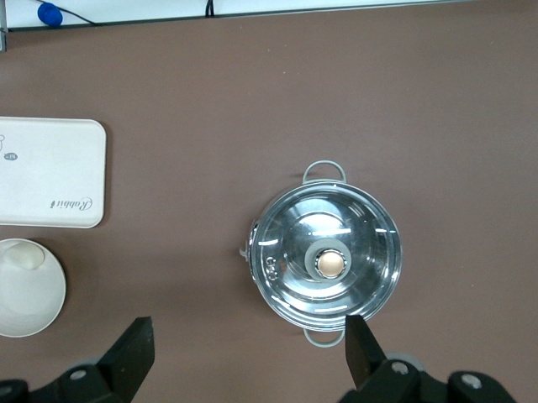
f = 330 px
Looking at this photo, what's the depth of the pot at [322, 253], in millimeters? 482mm.
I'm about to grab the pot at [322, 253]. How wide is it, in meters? 0.248m.
